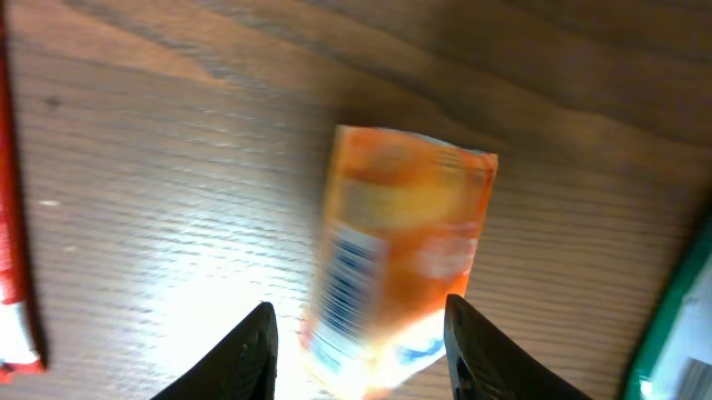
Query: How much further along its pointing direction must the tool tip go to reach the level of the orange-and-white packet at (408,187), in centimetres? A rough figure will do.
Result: Around 2 cm forward.
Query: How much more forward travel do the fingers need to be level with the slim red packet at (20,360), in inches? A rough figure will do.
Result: 1 in along the approach axis.
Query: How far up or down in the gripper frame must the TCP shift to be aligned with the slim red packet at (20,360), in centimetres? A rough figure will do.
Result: Move the gripper 4 cm down.
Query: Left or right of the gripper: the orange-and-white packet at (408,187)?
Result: Right, I think.
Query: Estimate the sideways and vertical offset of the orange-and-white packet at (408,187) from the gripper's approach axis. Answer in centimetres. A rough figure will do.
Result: You'd move 2 cm right and 3 cm up.
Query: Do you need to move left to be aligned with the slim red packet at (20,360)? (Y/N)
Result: Y
